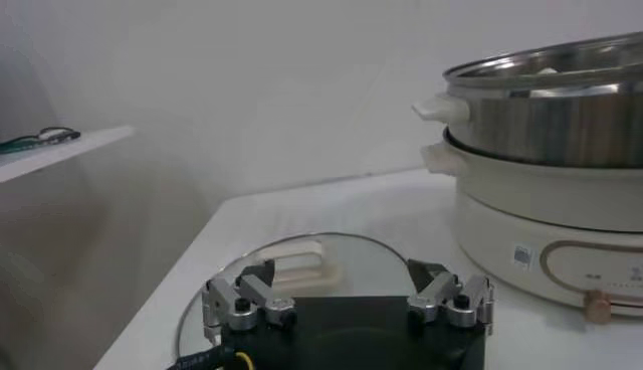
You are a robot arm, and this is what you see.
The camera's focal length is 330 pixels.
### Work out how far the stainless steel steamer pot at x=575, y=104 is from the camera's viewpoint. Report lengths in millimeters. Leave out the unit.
240

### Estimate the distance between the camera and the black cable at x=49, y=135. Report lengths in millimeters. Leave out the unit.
553

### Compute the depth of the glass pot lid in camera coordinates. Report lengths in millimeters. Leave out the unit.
395

